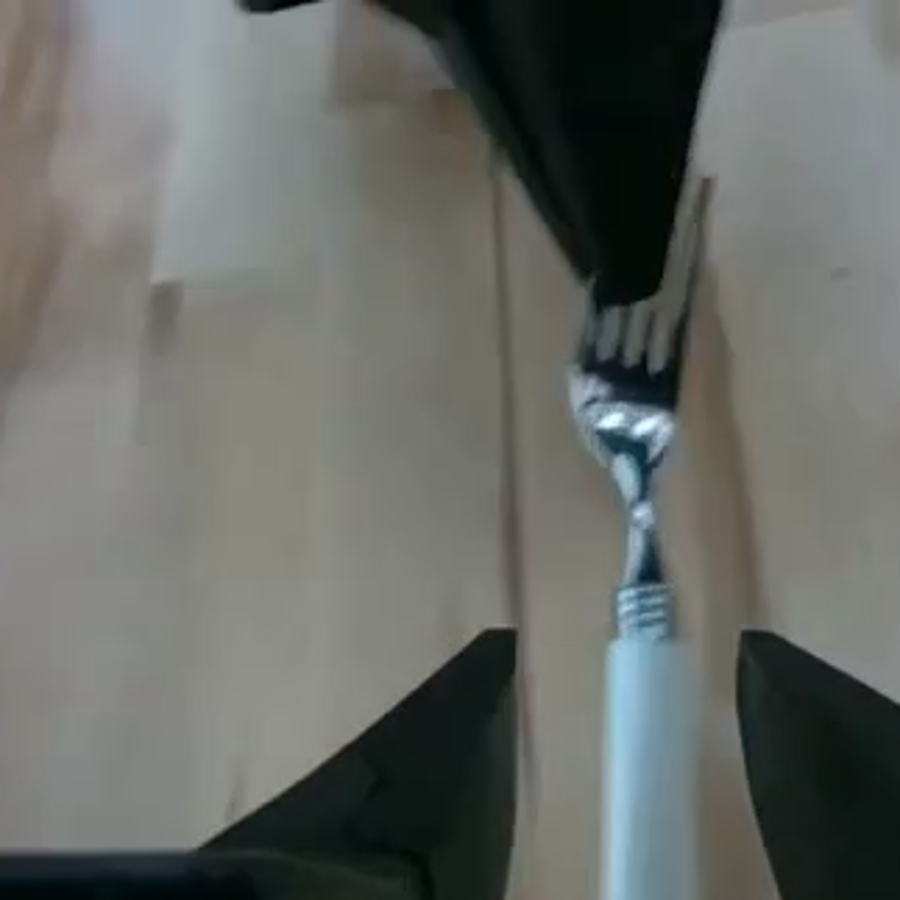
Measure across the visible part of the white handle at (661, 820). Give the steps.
Actual span ≈ 1.5 cm
Edge pixels: (603, 820), (697, 820)
Span in pixels = 697 − 603 = 94 px
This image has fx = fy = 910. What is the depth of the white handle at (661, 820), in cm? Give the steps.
Distance from the camera = focal length × actual span / span in pixels = 910 × 1.5 / 94 = 14.5 cm
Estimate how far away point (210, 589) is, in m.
0.18
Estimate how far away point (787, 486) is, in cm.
16.7
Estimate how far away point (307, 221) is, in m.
0.21
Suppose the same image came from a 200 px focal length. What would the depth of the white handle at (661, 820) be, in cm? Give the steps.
Distance from the camera = focal length × actual span / span in pixels = 200 × 1.5 / 94 = 3.2 cm
